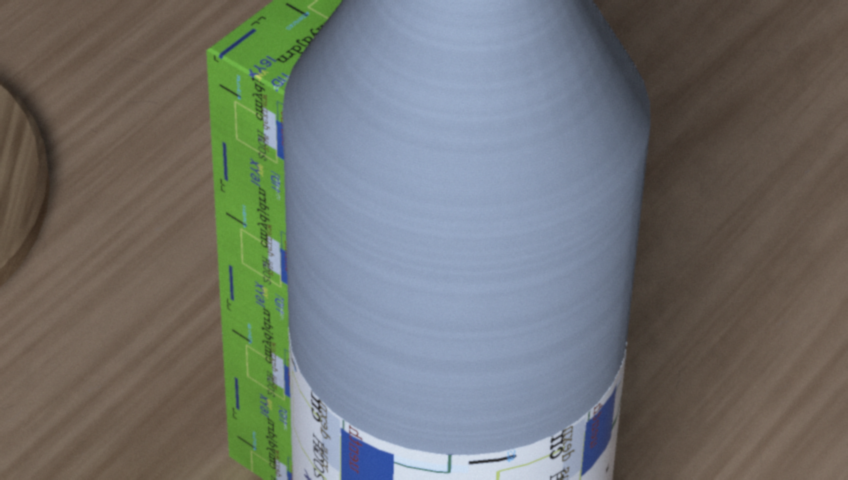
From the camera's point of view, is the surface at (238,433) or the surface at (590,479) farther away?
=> surface at (238,433)
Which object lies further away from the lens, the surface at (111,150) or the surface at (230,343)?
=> surface at (111,150)
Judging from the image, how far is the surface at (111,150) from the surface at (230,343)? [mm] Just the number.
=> 165
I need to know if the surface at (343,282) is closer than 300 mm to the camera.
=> No.
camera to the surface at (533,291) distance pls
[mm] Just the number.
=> 613
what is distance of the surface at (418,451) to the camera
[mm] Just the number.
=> 652
